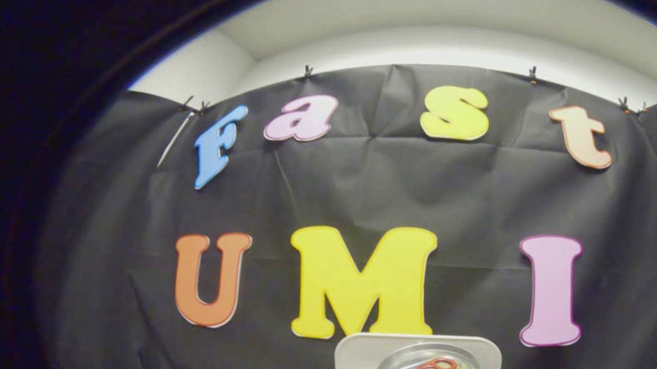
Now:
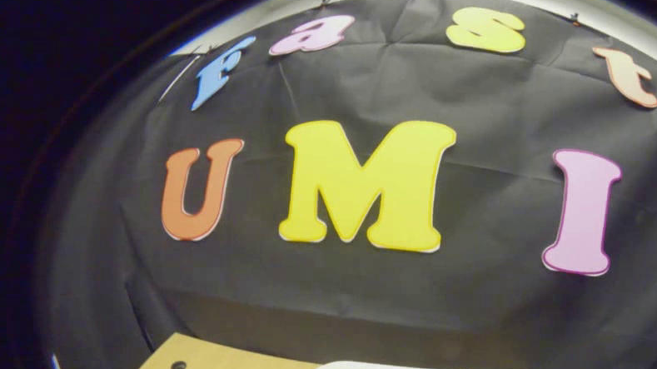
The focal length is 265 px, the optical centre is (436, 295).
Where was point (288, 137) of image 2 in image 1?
[293, 241]
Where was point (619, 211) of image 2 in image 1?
[586, 277]
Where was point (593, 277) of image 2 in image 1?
[568, 345]
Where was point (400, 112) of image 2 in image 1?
[388, 217]
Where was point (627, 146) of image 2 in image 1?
[585, 217]
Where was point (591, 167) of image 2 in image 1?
[554, 250]
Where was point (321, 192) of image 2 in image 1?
[327, 296]
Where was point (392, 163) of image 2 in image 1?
[386, 270]
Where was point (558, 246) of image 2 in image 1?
[532, 325]
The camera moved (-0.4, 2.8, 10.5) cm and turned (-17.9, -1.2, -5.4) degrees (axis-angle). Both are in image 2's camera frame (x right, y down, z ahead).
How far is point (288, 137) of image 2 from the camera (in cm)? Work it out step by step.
Same point in image 1: (293, 241)
Lens distortion: too large to triangulate
Estimated depth ≈ 40.9 cm
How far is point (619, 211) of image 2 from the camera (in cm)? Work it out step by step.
Same point in image 1: (586, 277)
Lens distortion: too large to triangulate
Estimated depth ≈ 47.0 cm
